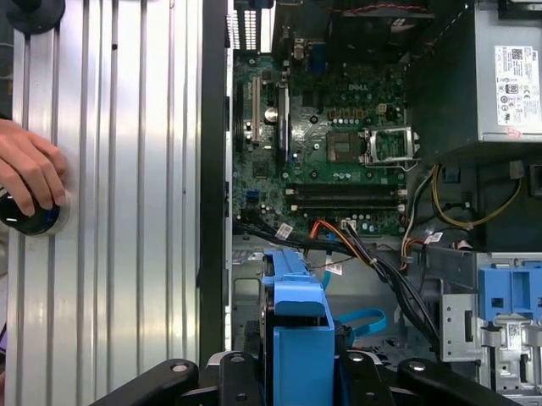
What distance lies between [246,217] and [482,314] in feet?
0.884

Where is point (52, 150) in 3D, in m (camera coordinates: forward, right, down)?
(0.439, -0.285, -0.075)

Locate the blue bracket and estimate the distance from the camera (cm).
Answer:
(295, 326), 12.0 cm

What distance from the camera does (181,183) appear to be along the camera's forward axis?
46.3 cm

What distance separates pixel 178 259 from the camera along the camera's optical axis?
45.8cm

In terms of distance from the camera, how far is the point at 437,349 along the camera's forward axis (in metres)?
0.327

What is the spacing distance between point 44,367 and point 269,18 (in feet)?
1.730

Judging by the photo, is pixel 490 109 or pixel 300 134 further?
pixel 300 134

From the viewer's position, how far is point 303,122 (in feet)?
1.489

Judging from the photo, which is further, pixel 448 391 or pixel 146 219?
pixel 146 219

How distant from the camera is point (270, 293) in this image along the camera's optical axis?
0.136 m

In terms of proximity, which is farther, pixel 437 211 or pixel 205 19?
pixel 437 211

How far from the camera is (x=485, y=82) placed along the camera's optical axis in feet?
1.042

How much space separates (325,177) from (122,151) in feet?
0.923

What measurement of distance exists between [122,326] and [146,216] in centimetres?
15.3

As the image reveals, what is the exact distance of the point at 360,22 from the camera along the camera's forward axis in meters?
0.326

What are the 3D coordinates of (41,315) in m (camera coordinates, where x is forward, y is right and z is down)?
(0.447, -0.307, 0.147)

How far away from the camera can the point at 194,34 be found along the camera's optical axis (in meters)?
0.475
